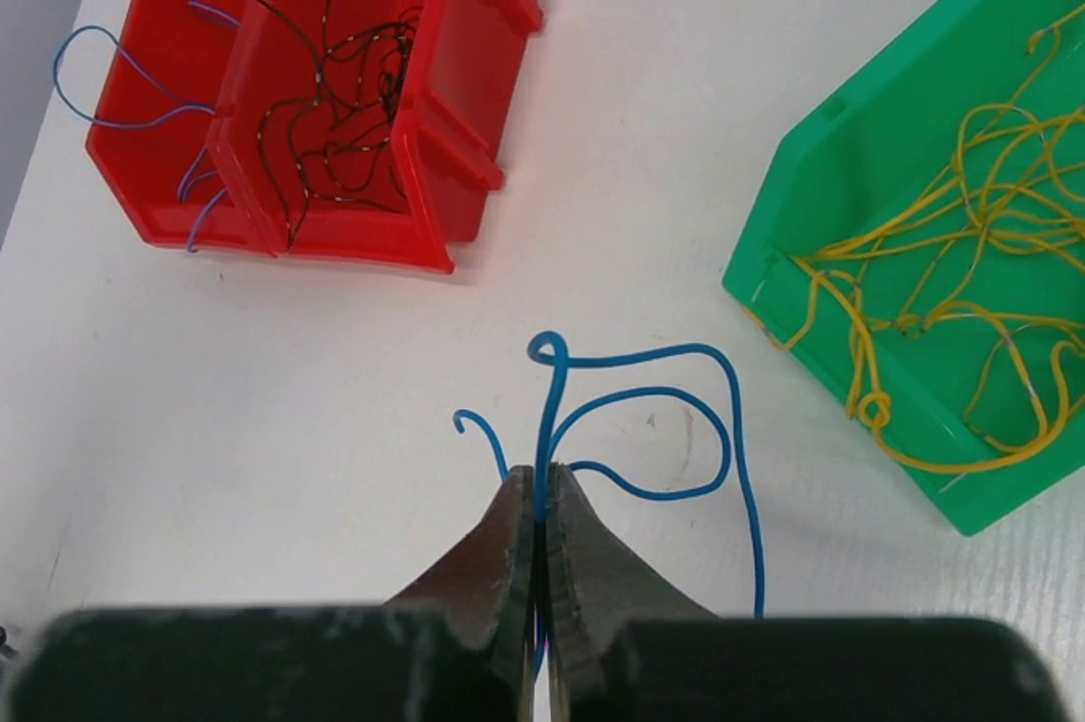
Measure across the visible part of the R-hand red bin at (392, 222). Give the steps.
Physical size ≈ 13.7 cm
Edge pixels: (217, 108), (500, 137)
Size in pixels = √((500 − 217)² + (137 − 108)²) = 284 px
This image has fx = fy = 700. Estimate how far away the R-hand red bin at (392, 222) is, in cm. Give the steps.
Distance from the camera = focal length × physical size ÷ size in pixels = 700 × 13.7 ÷ 284 = 33.8 cm
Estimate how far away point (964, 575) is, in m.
0.24
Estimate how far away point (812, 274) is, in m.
0.22
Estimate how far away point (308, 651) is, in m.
0.03
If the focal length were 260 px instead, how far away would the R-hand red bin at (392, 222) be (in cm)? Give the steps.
Distance from the camera = focal length × physical size ÷ size in pixels = 260 × 13.7 ÷ 284 = 12.5 cm
